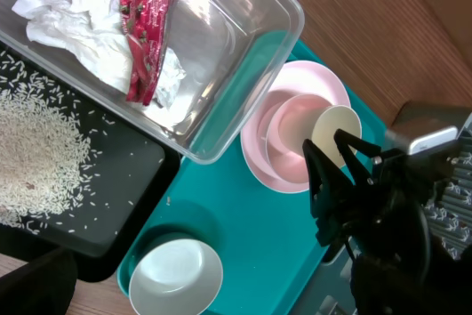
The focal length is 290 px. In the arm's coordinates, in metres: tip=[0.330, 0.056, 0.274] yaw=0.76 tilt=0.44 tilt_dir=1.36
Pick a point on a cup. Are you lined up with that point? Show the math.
Cup: at (175, 283)
Spot straight below the gripper: (130, 142)
Error right in the image ≈ 0.050 m
Error up in the image ≈ -0.205 m
Image right, in the arm's axes = (cos(yaw), sin(yaw)) = (cos(0.76), sin(0.76)) = (0.725, 0.689)
Image up, in the arm's axes = (-sin(yaw), cos(yaw)) = (-0.689, 0.725)
Move = error right × image right + error up × image up = 0.050 × (0.725, 0.689) + (-0.205) × (-0.689, 0.725) = (0.177, -0.114) m
Goal = tip + move = (0.330, 0.056) + (0.177, -0.114) = (0.507, -0.058) m
Length of the move = √(0.177² + (-0.114)²) = 0.211 m
Lined up (within 0.02 m)? 0.211 ≥ 0.02, so no
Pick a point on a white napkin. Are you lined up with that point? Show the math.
White napkin: at (75, 26)
Spot straight below the gripper: (130, 142)
Error right in the image ≈ -0.050 m
Error up in the image ≈ 0.120 m
Image right, in the arm's axes = (cos(yaw), sin(yaw)) = (cos(0.76), sin(0.76)) = (0.725, 0.689)
Image up, in the arm's axes = (-sin(yaw), cos(yaw)) = (-0.689, 0.725)
Move = error right × image right + error up × image up = -0.050 × (0.725, 0.689) + 0.120 × (-0.689, 0.725) = (-0.119, 0.053) m
Goal = tip + move = (0.330, 0.056) + (-0.119, 0.053) = (0.211, 0.109) m
Length of the move = √((-0.119)² + 0.053²) = 0.130 m
Lined up (within 0.02 m)? 0.130 ≥ 0.02, so no
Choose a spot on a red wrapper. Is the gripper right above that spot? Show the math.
Red wrapper: at (144, 12)
Spot straight below the gripper: (130, 142)
Error right in the image ≈ 0.015 m
Error up in the image ≈ 0.135 m
Image right, in the arm's axes = (cos(yaw), sin(yaw)) = (cos(0.76), sin(0.76)) = (0.725, 0.689)
Image up, in the arm's axes = (-sin(yaw), cos(yaw)) = (-0.689, 0.725)
Move = error right × image right + error up × image up = 0.015 × (0.725, 0.689) + 0.135 × (-0.689, 0.725) = (-0.082, 0.108) m
Goal = tip + move = (0.330, 0.056) + (-0.082, 0.108) = (0.248, 0.164) m
Length of the move = √((-0.082)² + 0.108²) = 0.136 m
Lined up (within 0.02 m)? 0.136 ≥ 0.02, so no
